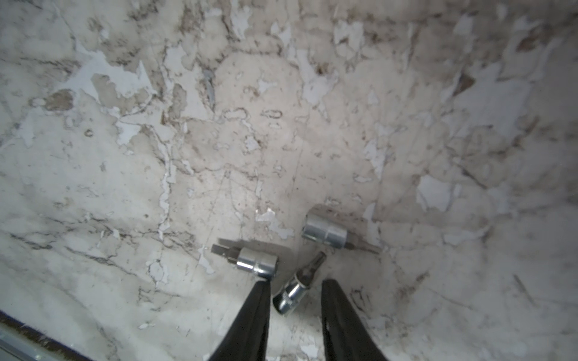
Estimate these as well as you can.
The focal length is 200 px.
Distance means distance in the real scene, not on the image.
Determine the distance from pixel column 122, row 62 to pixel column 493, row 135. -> About 153 mm
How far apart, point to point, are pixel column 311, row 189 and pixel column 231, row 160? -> About 38 mm
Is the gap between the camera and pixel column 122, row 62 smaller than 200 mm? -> Yes
